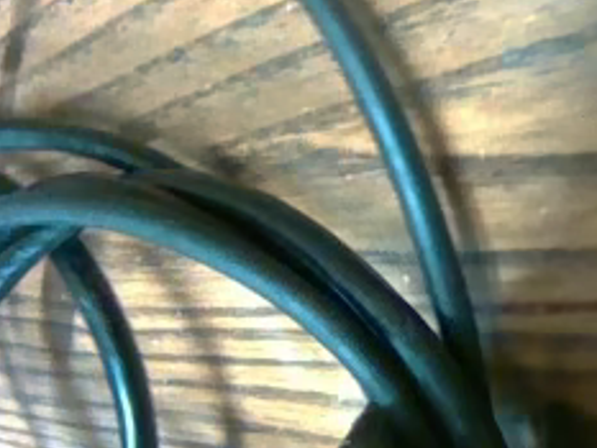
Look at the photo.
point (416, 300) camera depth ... 10 centimeters
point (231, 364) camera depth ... 13 centimeters
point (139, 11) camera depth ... 12 centimeters
